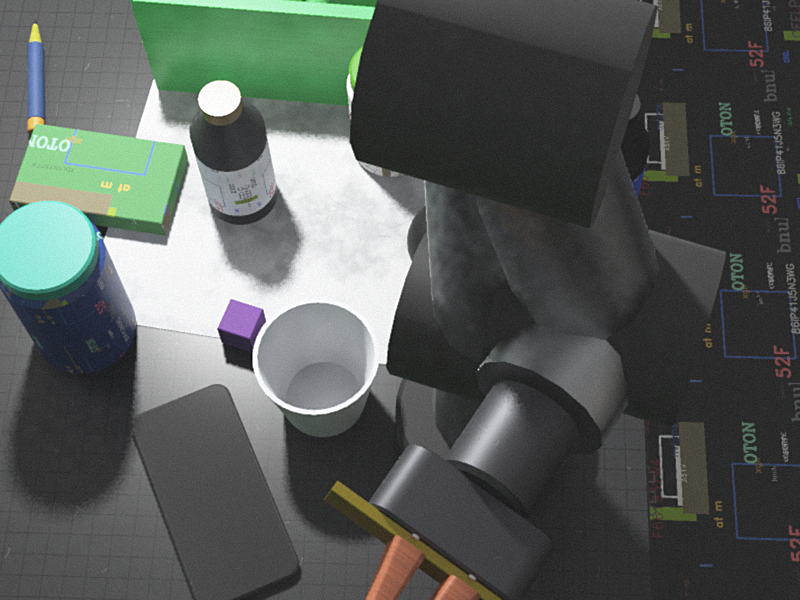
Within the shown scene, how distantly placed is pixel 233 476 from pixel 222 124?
0.836 ft

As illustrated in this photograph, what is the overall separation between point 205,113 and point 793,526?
1266 mm

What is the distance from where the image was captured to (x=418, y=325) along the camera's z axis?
2.775ft

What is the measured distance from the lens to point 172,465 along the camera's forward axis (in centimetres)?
103.1

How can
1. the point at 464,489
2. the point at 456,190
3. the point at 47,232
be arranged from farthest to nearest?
the point at 47,232
the point at 464,489
the point at 456,190

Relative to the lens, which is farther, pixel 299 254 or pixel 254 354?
pixel 299 254

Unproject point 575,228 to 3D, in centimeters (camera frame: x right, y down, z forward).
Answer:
(8.1, -3.3, 65.0)

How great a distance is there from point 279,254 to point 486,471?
451 mm

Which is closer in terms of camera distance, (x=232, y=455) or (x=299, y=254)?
(x=232, y=455)

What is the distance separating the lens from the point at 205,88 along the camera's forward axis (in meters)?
1.019

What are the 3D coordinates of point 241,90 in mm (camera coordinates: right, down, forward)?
(-131, -173, 1170)

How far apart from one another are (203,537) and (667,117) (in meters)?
1.465

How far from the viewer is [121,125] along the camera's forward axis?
3.839 feet

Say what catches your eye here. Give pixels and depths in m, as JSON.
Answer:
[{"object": "cup", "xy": [317, 364], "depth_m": 1.068}, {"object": "box", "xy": [103, 177], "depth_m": 1.124}]

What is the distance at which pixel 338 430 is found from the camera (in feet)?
3.396

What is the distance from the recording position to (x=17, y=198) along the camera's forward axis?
1.117 metres

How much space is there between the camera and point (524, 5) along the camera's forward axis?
0.577 meters

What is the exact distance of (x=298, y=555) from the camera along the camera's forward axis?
1.008m
